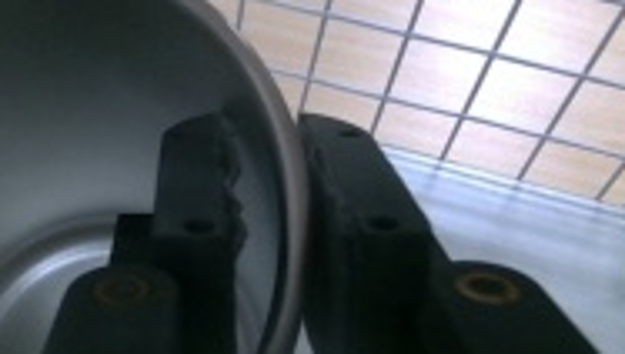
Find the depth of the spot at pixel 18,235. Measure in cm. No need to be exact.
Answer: around 17 centimetres
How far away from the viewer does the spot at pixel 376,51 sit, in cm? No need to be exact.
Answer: around 30 centimetres
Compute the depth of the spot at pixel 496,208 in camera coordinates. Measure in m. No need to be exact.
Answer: around 0.24 metres
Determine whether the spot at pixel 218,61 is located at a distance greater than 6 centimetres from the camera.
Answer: yes
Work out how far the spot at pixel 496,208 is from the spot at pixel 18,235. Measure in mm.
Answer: around 147 millimetres
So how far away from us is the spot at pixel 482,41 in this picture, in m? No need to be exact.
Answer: around 0.31 metres
